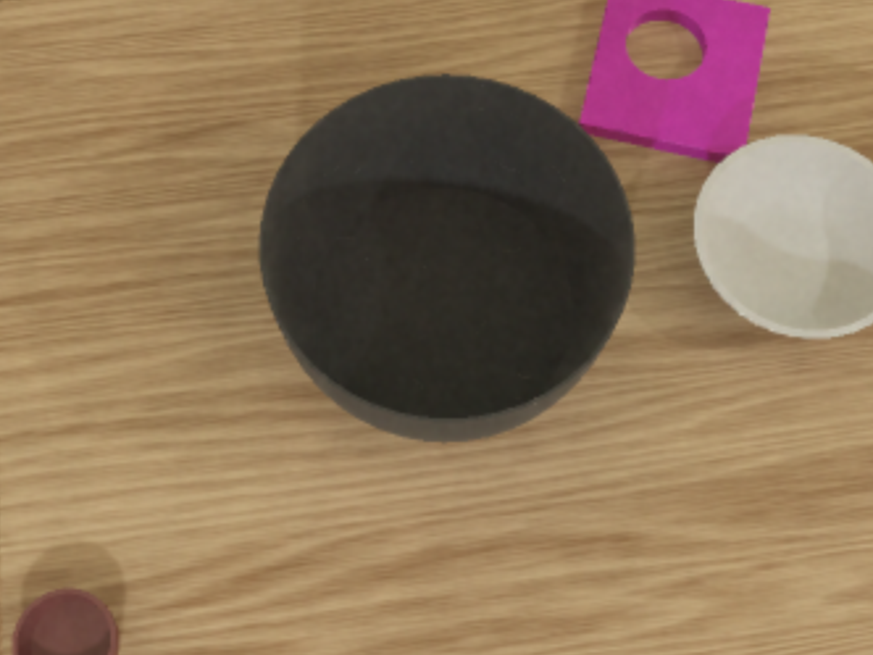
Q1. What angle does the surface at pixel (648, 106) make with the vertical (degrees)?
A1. Around 90 degrees.

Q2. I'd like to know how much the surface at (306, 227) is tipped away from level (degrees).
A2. Around 76 degrees.

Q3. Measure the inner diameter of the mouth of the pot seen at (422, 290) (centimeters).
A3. Around 12 cm.

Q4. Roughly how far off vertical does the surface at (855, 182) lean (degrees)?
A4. Around 28 degrees.

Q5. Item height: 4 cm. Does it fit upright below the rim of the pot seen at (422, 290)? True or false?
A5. True.

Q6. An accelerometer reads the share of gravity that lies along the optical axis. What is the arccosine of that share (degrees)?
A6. Around 19 degrees.

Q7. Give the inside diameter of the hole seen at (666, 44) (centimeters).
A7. Around 3 cm.

